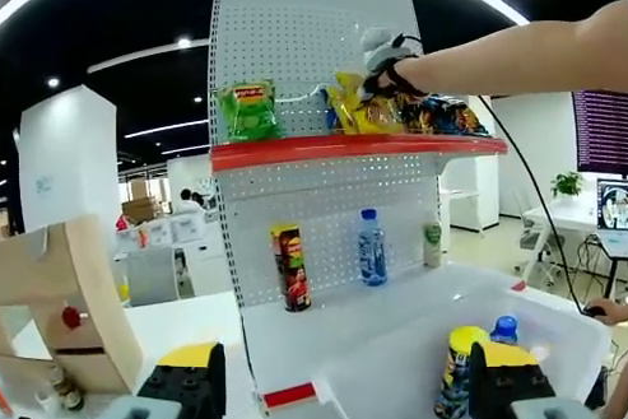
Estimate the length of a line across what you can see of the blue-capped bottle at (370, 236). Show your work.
True size: about 20.8 cm
Opposite edges: (369, 209), (374, 285)
Apparent size = sqrt((374 - 369)^2 + (285 - 209)^2) = 76 px
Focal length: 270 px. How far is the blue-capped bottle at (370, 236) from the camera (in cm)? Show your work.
Distance from the camera = focal length * true size / apparent size = 270 * 20.8 / 76 = 73.9 cm
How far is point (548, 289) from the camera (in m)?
2.014
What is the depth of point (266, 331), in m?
0.533
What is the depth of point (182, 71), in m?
2.741
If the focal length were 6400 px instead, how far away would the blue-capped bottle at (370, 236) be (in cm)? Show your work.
Distance from the camera = focal length * true size / apparent size = 6400 * 20.8 / 76 = 1751.6 cm
